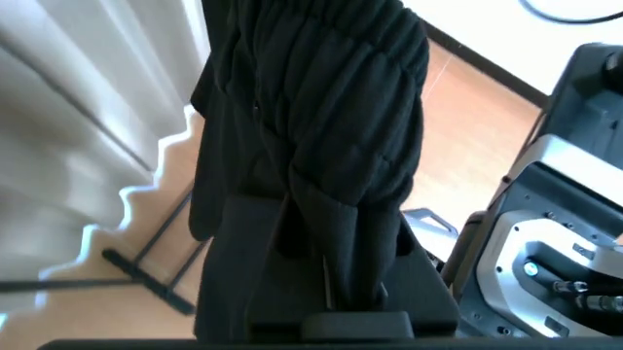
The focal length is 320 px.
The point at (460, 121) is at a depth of 157.2 centimeters.
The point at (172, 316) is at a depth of 117.7 centimeters.
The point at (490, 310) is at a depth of 38.6 centimeters.
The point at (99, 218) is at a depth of 114.1 centimeters.
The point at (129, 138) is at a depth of 106.7 centimeters.
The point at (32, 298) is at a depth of 112.6 centimeters.
